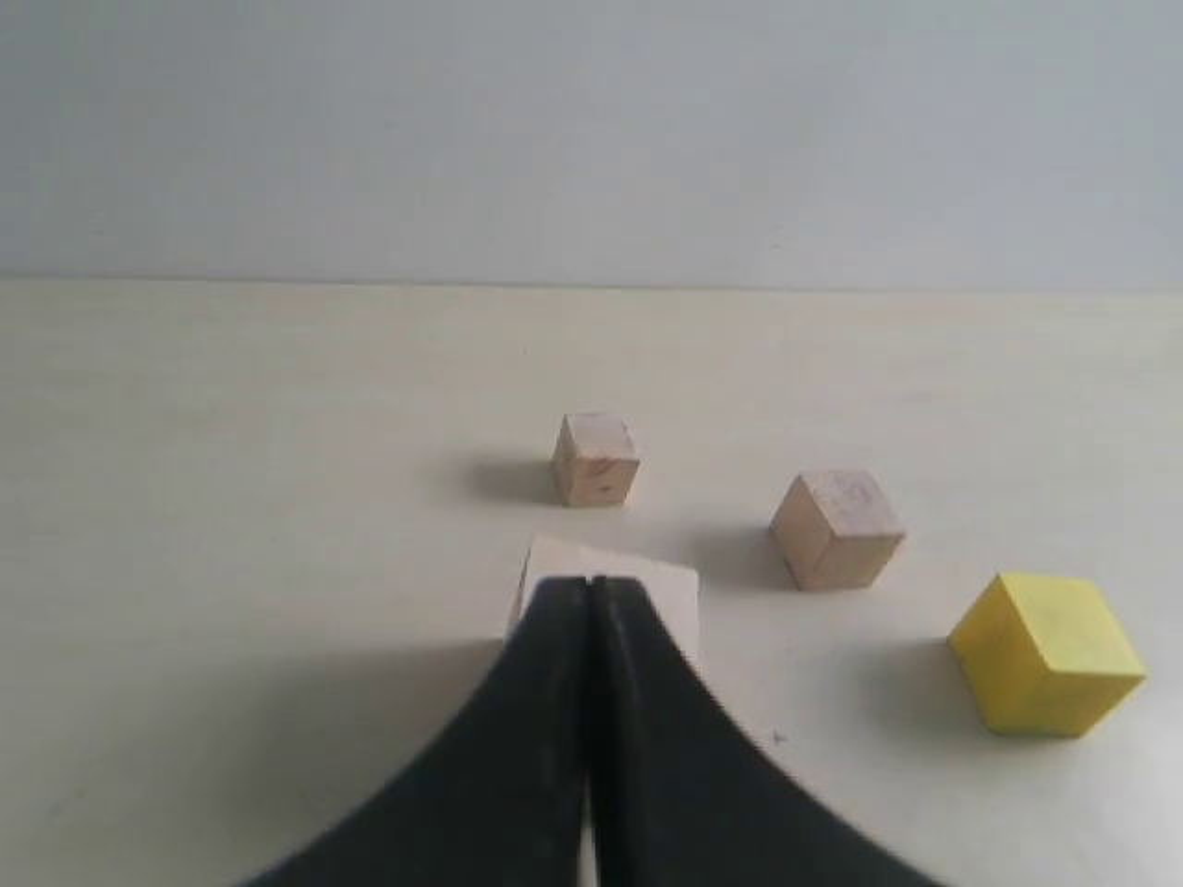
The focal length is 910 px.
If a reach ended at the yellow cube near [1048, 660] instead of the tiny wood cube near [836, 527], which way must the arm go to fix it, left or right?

left

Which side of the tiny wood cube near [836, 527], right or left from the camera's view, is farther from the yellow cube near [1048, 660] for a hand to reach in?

left

